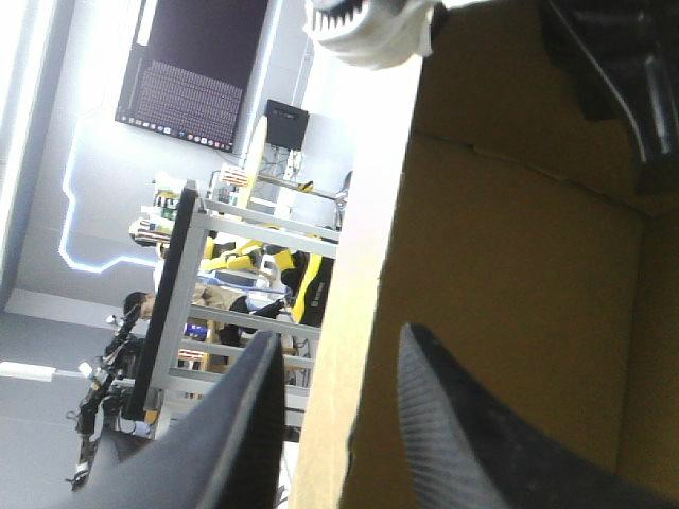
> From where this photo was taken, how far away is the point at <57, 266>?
5026 mm
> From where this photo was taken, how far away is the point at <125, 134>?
5017 mm
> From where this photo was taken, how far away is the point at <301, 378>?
3291 mm
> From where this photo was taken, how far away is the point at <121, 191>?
5066 mm
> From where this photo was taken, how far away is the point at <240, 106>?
5164 mm
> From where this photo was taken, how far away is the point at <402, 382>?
110 mm
